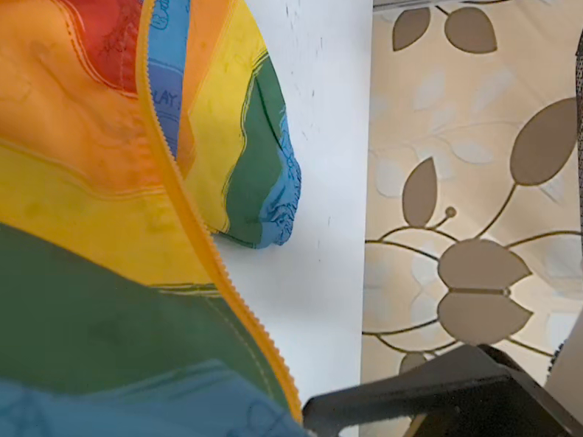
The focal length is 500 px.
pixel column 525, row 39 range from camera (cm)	76.8
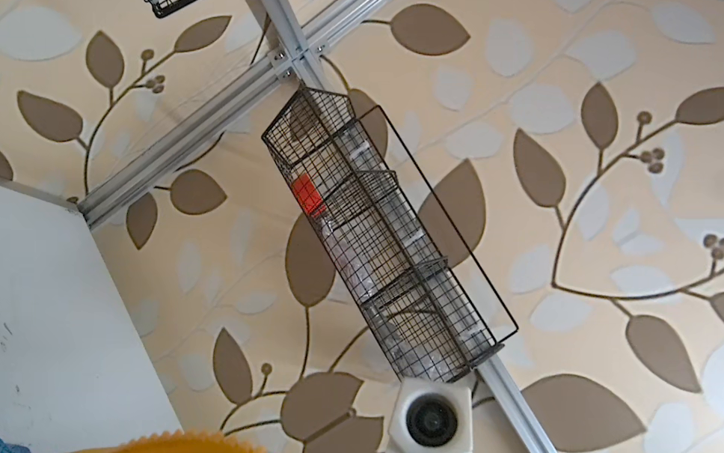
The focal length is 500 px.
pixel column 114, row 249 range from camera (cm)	80.5
